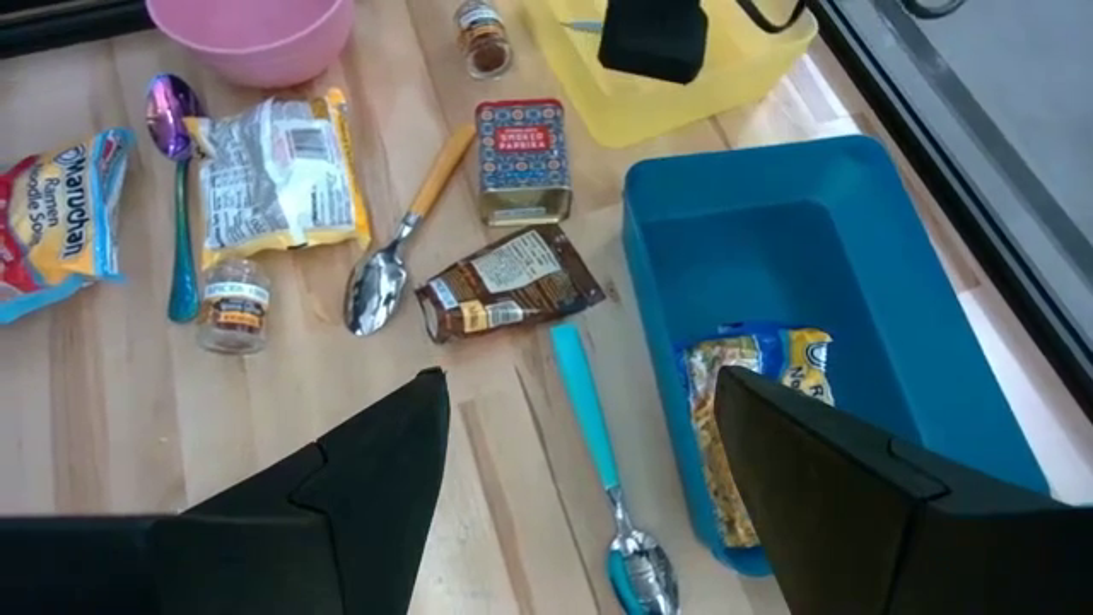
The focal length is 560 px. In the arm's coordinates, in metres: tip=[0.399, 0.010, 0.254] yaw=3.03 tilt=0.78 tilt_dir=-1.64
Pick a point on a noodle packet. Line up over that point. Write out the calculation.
Noodle packet: at (282, 197)
Going straight down, the gripper lands at: (575, 504)
Offset right in the picture: about -0.198 m
Offset up in the picture: about 0.192 m
Picture right, in the arm's axes = (cos(yaw), sin(yaw)) = (cos(3.03), sin(3.03)) = (-0.994, 0.111)
Picture up, in the arm's axes = (-sin(yaw), cos(yaw)) = (-0.111, -0.994)
Move = offset right * picture right + offset up * picture up = -0.198 * (-0.994, 0.111) + 0.192 * (-0.111, -0.994) = (0.176, -0.213) m
Goal = tip + move = (0.399, 0.010) + (0.176, -0.213) = (0.575, -0.203) m
Distance to move = sqrt(0.176^2 + (-0.213)^2) = 0.276 m
Lined up before moving (within 0.02 m)? 0.276 >= 0.02, so no
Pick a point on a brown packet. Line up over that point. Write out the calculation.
Brown packet: at (521, 282)
Going straight down, the gripper lands at: (575, 504)
Offset right in the picture: about -0.035 m
Offset up in the picture: about 0.146 m
Picture right, in the arm's axes = (cos(yaw), sin(yaw)) = (cos(3.03), sin(3.03)) = (-0.994, 0.111)
Picture up, in the arm's axes = (-sin(yaw), cos(yaw)) = (-0.111, -0.994)
Move = offset right * picture right + offset up * picture up = -0.035 * (-0.994, 0.111) + 0.146 * (-0.111, -0.994) = (0.019, -0.149) m
Goal = tip + move = (0.399, 0.010) + (0.019, -0.149) = (0.418, -0.139) m
Distance to move = sqrt(0.019^2 + (-0.149)^2) = 0.150 m
Lined up before moving (within 0.02 m)? 0.150 >= 0.02, so no
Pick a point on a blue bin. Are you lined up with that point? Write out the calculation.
Blue bin: at (776, 236)
Going straight down, the gripper lands at: (575, 504)
Offset right in the picture: about 0.156 m
Offset up in the picture: about 0.194 m
Picture right, in the arm's axes = (cos(yaw), sin(yaw)) = (cos(3.03), sin(3.03)) = (-0.994, 0.111)
Picture up, in the arm's axes = (-sin(yaw), cos(yaw)) = (-0.111, -0.994)
Move = offset right * picture right + offset up * picture up = 0.156 * (-0.994, 0.111) + 0.194 * (-0.111, -0.994) = (-0.177, -0.176) m
Goal = tip + move = (0.399, 0.010) + (-0.177, -0.176) = (0.222, -0.166) m
Distance to move = sqrt((-0.177)^2 + (-0.176)^2) = 0.250 m
Lined up (within 0.02 m)? 0.250 >= 0.02, so no
